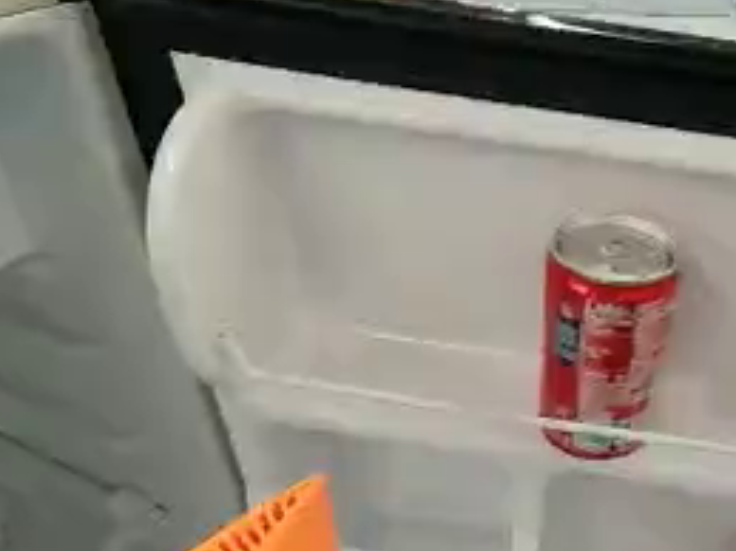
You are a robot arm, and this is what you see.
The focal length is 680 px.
- nearest to cam (the fridge door at (413,308)|the red soda can at (606,333)): red soda can
- camera depth of the spot at pixel (316,435) (m): 0.36
- the fridge cabinet at (26,376) vs the spot at pixel (703,393) farther: fridge cabinet at (26,376)
- the spot at pixel (564,132) depth estimate (m): 0.28
- the spot at pixel (606,370) camera distance (m): 0.27
- the red soda can at (606,333) to the fridge door at (413,308) straight line (m): 0.13
- 3D dist the spot at pixel (495,126) to the fridge cabinet at (26,376) (m): 0.43
- the spot at pixel (166,177) distance from viewpoint (m): 0.31
